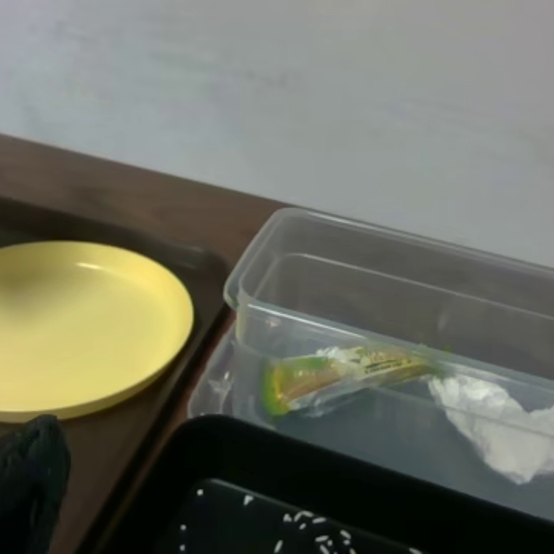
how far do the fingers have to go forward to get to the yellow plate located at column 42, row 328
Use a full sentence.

Along where the gripper points, the separation between its tips and the yellow plate located at column 42, row 328 is 0.226 m.

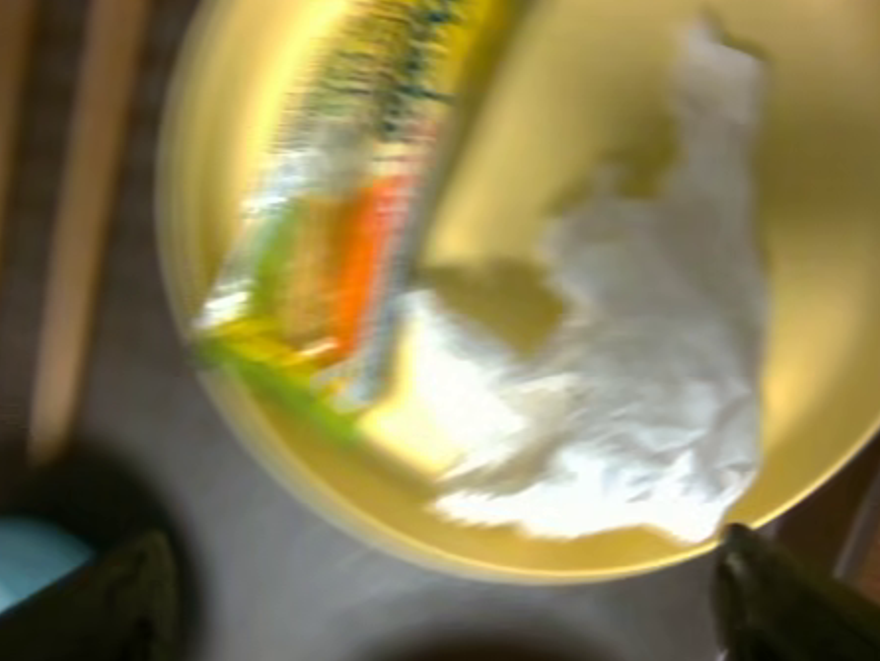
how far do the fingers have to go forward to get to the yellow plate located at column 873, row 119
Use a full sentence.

Along where the gripper points, the separation between its tips and the yellow plate located at column 873, row 119 is 0.076 m.

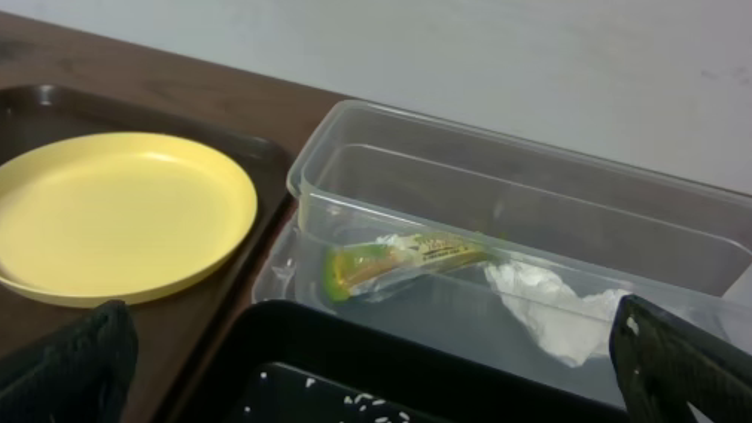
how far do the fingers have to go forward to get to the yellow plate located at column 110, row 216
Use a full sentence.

Along where the gripper points, the separation between its tips and the yellow plate located at column 110, row 216 is 0.226 m.

